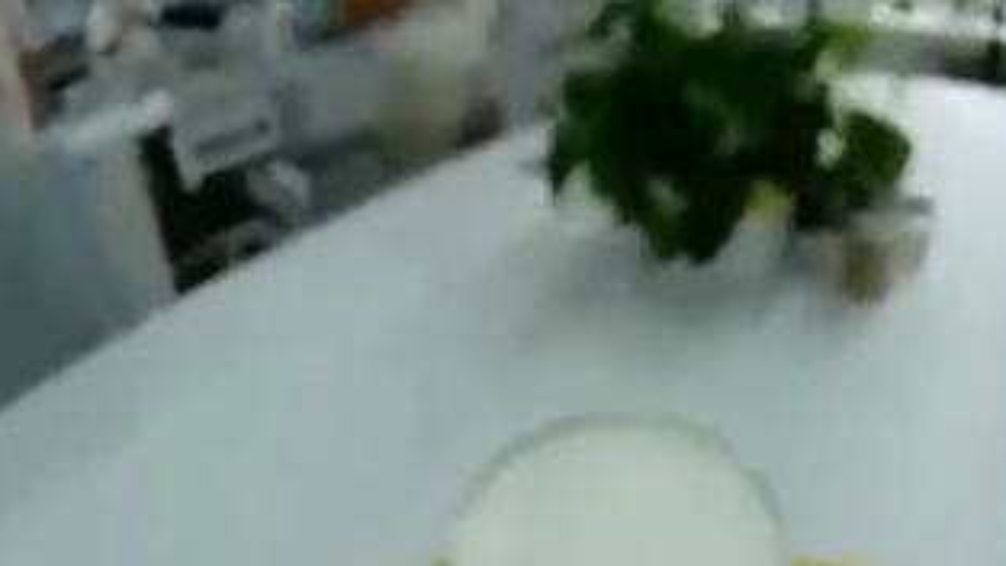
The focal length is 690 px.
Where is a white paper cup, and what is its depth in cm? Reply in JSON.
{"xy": [615, 554], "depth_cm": 9.2}
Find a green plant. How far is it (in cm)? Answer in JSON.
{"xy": [695, 120], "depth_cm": 57.4}
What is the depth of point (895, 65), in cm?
308.8
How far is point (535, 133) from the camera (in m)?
1.33
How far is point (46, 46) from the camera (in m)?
3.09
